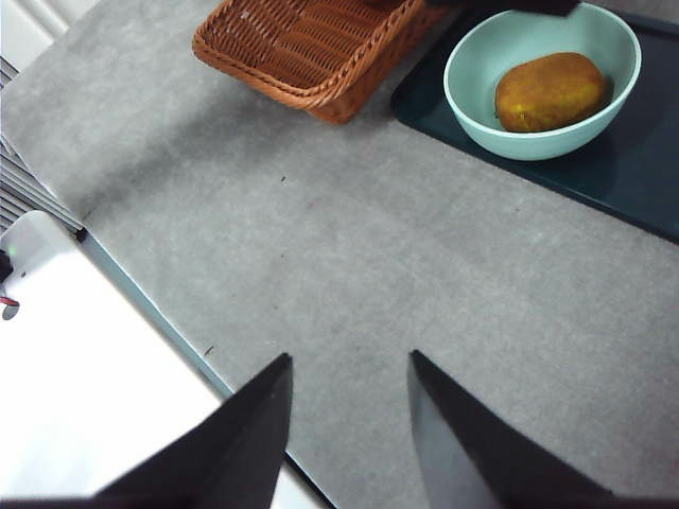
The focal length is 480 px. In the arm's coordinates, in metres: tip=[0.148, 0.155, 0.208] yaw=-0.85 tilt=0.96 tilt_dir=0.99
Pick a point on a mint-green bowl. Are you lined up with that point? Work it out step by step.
Mint-green bowl: pixel (512, 37)
Spot straight below the gripper: (463, 466)
Offset right in the picture ≈ 0.077 m
Offset up in the picture ≈ 0.283 m
Picture right, in the arm's axes = (cos(yaw), sin(yaw)) = (cos(-0.85), sin(-0.85)) = (0.660, -0.751)
Picture up, in the arm's axes = (-sin(yaw), cos(yaw)) = (0.751, 0.660)
Move = offset right × picture right + offset up × picture up = 0.077 × (0.660, -0.751) + 0.283 × (0.751, 0.660) = (0.263, 0.129) m
Goal = tip + move = (0.148, 0.155) + (0.263, 0.129) = (0.411, 0.284) m
Distance to move = √(0.263² + 0.129²) = 0.293 m
Lined up (within 0.02 m)? 0.293 ≥ 0.02, so no
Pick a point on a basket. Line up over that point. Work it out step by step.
Basket: pixel (316, 55)
Spot straight below the gripper: (463, 466)
Offset right in the picture ≈ -0.093 m
Offset up in the picture ≈ 0.367 m
Picture right, in the arm's axes = (cos(yaw), sin(yaw)) = (cos(-0.85), sin(-0.85)) = (0.660, -0.751)
Picture up, in the arm's axes = (-sin(yaw), cos(yaw)) = (0.751, 0.660)
Move = offset right × picture right + offset up × picture up = -0.093 × (0.660, -0.751) + 0.367 × (0.751, 0.660) = (0.214, 0.312) m
Goal = tip + move = (0.148, 0.155) + (0.214, 0.312) = (0.362, 0.467) m
Distance to move = √(0.214² + 0.312²) = 0.378 m
Lined up before moving (within 0.02 m)? 0.378 ≥ 0.02, so no
